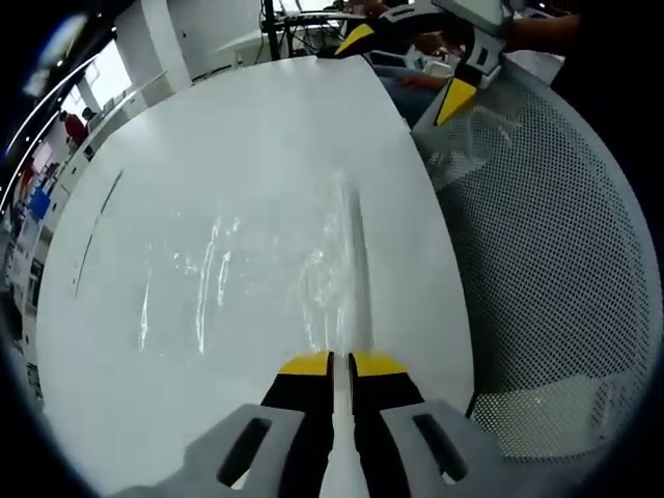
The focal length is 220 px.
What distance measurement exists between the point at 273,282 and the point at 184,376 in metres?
0.129

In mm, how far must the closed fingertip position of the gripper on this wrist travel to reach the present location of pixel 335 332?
37

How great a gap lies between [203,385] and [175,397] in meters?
0.043

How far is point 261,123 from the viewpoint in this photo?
11.42 inches

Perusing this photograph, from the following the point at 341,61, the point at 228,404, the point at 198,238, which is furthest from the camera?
the point at 341,61

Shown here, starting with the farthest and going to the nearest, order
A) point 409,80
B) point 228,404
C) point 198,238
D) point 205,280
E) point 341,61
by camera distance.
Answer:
point 409,80, point 341,61, point 198,238, point 205,280, point 228,404

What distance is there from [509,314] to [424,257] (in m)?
0.102

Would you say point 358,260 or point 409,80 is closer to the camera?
point 358,260

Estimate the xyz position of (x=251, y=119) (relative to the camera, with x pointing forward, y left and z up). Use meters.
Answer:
(0.300, 0.142, 0.216)

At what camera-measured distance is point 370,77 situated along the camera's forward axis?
370 mm

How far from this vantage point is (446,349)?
0.147 metres

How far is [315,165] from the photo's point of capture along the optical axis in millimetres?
237

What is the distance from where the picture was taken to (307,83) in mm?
360

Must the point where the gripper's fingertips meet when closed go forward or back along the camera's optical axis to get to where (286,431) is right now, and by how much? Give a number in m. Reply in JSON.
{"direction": "back", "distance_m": 0.077}

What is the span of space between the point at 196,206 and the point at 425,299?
26.4 cm

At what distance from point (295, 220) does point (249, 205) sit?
0.057 metres

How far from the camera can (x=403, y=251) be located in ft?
0.610

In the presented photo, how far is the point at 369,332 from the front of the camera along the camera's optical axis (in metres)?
0.158

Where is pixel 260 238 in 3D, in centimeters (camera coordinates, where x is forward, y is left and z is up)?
(19.8, 7.1, 1.1)

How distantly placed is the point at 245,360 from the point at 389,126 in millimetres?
326

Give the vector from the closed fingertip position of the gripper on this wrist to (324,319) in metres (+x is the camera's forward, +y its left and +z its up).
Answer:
(0.040, 0.007, -0.003)

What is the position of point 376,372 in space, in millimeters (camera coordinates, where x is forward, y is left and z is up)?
(84, -17, -54)

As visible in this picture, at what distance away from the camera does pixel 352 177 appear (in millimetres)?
226

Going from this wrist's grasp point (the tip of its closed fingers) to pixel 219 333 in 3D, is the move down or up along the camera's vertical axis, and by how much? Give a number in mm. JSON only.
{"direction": "down", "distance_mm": 21}

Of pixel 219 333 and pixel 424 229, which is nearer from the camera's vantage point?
pixel 219 333

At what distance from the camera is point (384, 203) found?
0.209 metres

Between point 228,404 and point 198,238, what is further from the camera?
point 198,238
